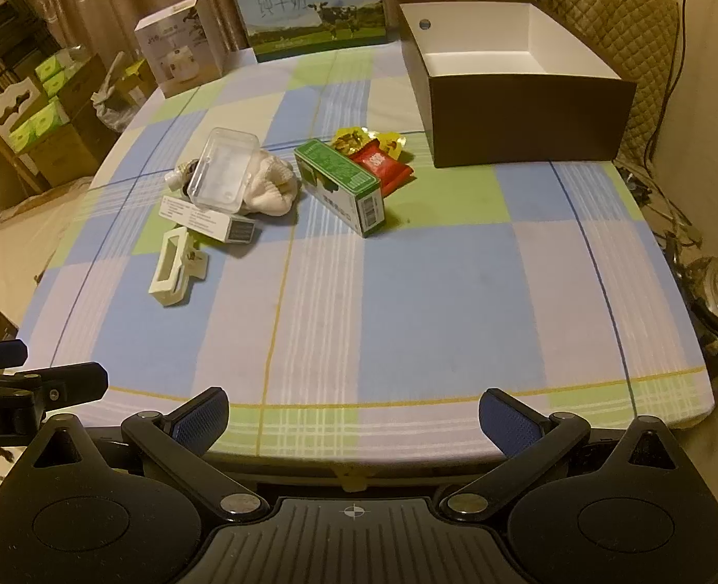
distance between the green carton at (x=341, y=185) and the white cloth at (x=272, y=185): 8.3 centimetres
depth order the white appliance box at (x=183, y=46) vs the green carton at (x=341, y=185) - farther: the white appliance box
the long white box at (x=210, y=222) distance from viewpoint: 37.4 centimetres
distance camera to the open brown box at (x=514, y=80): 32.2 centimetres
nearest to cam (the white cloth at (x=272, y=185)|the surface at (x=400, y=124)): the white cloth at (x=272, y=185)
